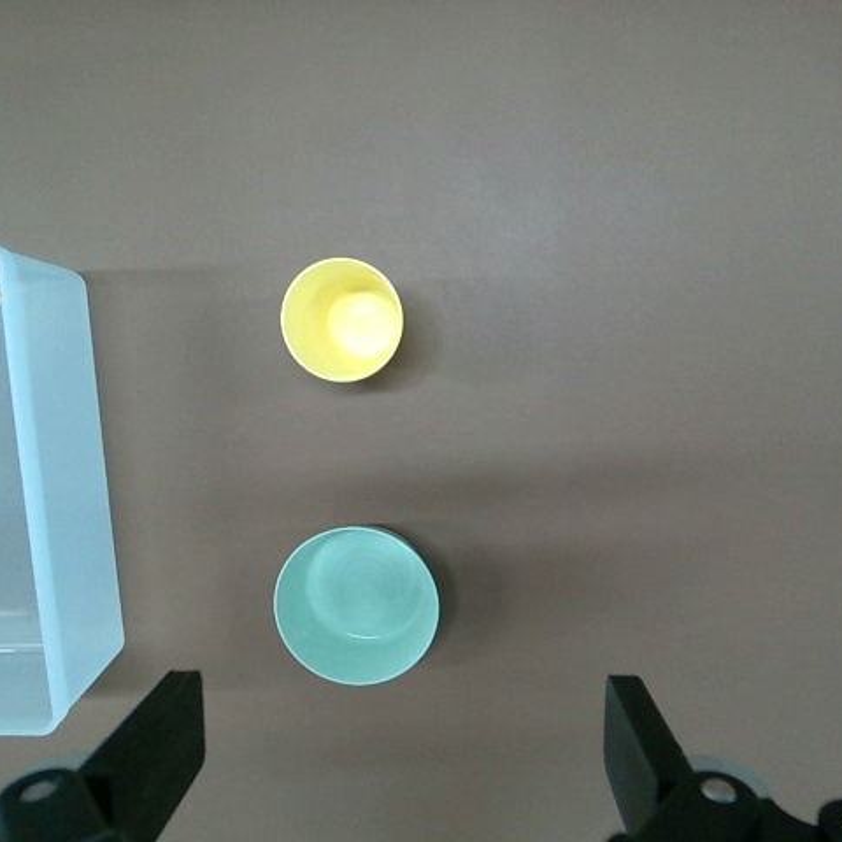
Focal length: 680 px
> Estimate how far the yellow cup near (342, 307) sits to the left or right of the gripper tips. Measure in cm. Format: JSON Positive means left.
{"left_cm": 6.9}
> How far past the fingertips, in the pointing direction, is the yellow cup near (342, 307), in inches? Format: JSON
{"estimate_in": 13.6}
